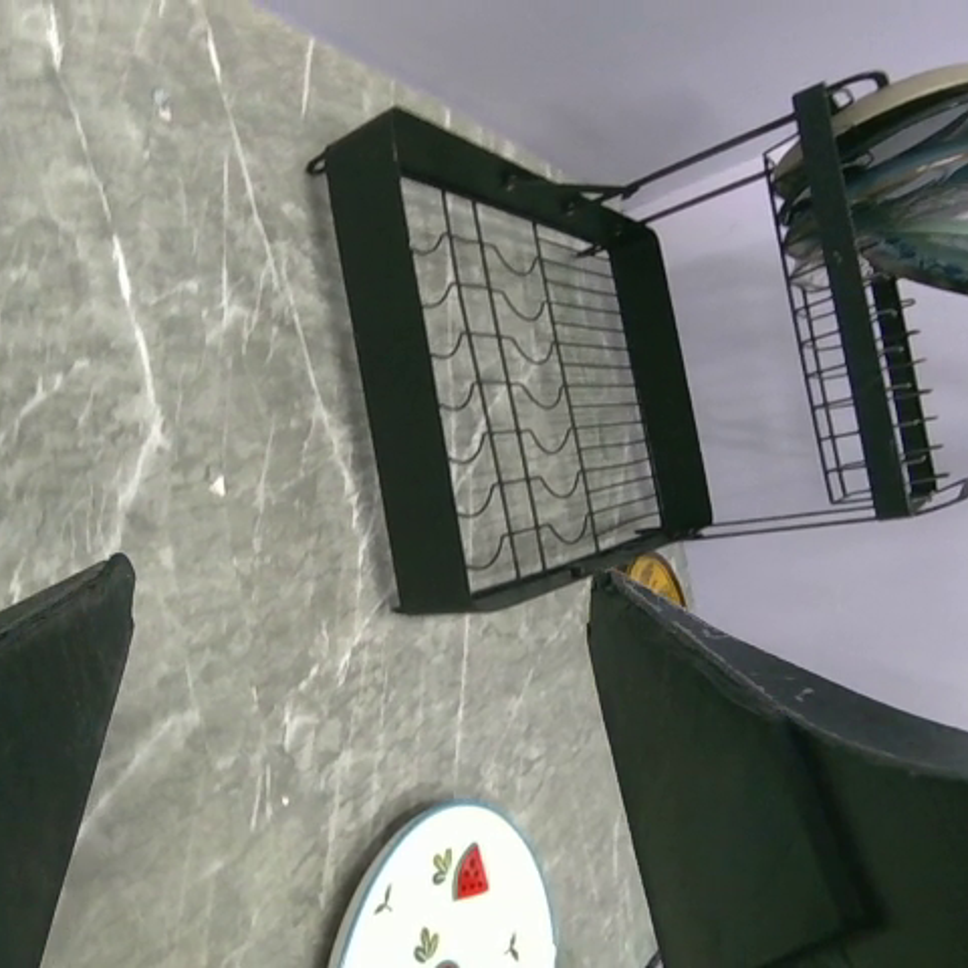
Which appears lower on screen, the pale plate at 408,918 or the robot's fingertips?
the pale plate at 408,918
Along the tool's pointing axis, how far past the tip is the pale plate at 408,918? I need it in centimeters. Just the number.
1.1
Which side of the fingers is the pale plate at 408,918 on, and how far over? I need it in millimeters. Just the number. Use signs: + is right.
16
